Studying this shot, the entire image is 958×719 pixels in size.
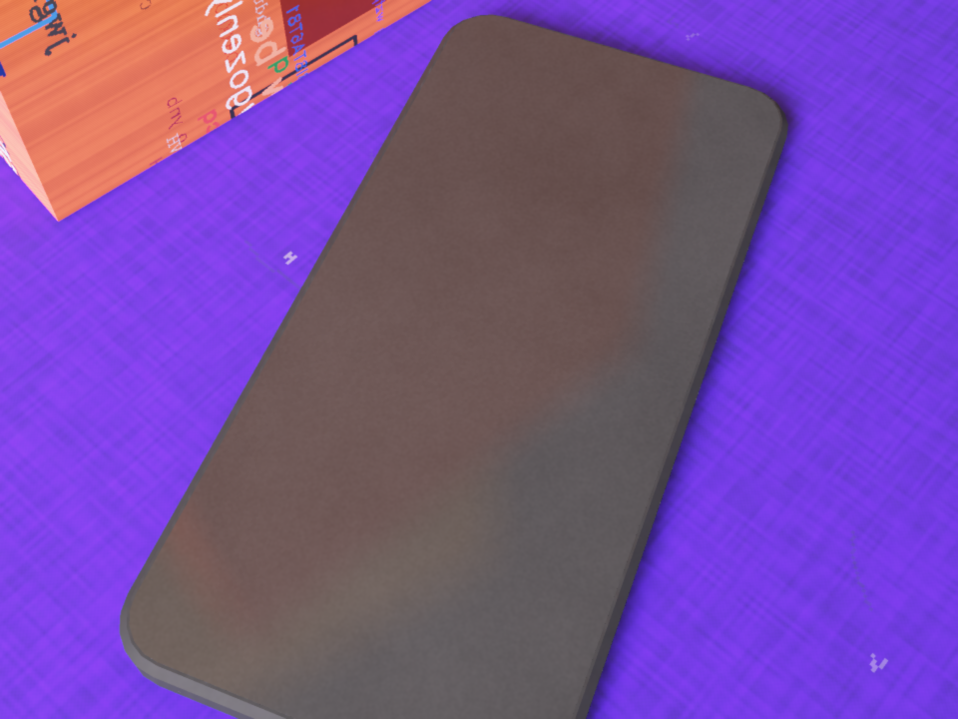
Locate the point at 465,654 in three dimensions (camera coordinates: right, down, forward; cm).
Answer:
(-0.2, 4.7, 19.7)

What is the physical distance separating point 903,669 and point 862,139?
0.377ft

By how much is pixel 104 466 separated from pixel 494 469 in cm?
7.0

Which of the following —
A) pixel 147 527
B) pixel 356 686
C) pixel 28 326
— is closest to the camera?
pixel 356 686

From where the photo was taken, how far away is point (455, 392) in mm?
222

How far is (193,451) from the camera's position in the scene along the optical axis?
8.84 inches

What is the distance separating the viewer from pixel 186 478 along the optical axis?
0.727 feet

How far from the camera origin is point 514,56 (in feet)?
0.87

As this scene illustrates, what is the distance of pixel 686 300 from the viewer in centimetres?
23.3

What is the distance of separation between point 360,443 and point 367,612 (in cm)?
3.1

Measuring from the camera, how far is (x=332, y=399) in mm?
221

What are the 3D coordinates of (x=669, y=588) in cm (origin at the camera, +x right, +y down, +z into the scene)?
(3.2, 3.9, 21.2)

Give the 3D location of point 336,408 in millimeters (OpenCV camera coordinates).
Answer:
(-25, 9, 220)

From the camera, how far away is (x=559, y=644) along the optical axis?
198 mm

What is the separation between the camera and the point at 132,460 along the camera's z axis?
0.733 ft

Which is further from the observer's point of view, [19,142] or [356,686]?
[19,142]

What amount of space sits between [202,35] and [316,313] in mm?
60

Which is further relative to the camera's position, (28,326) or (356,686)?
(28,326)

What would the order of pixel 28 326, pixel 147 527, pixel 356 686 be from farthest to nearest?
pixel 28 326
pixel 147 527
pixel 356 686

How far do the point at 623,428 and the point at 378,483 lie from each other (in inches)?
1.72

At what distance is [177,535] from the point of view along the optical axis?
0.679ft

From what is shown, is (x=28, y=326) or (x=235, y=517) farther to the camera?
(x=28, y=326)

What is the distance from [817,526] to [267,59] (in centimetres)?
14.4
